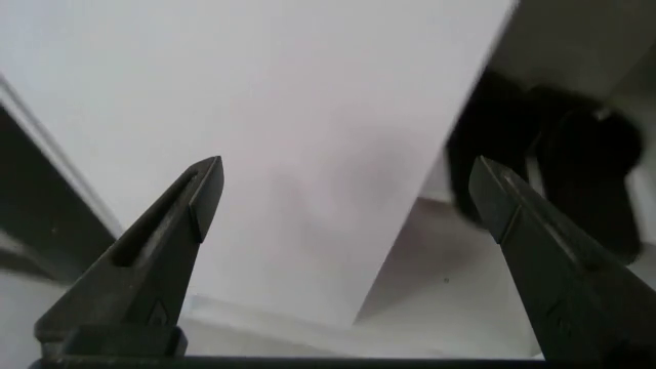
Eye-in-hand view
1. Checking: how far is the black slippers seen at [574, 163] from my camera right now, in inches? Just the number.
13.1
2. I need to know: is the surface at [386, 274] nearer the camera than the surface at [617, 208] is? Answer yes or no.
No.
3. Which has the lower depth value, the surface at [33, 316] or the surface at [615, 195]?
surface at [615, 195]
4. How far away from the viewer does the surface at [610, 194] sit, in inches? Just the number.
12.3
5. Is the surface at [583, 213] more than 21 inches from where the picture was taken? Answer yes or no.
No.
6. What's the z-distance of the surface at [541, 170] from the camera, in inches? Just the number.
13.6
